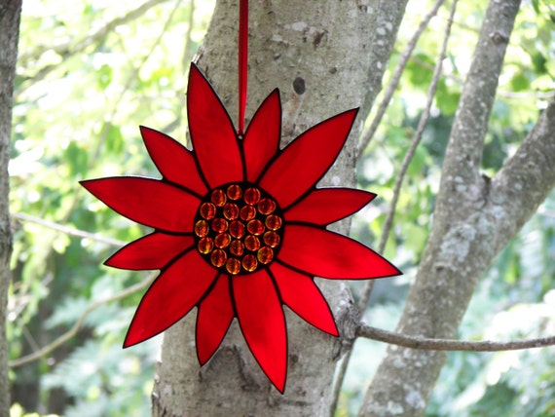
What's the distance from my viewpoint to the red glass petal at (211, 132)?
1047 mm
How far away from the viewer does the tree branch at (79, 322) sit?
1639 mm
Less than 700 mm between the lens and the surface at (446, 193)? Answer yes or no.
no
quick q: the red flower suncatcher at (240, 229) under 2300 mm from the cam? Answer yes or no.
yes
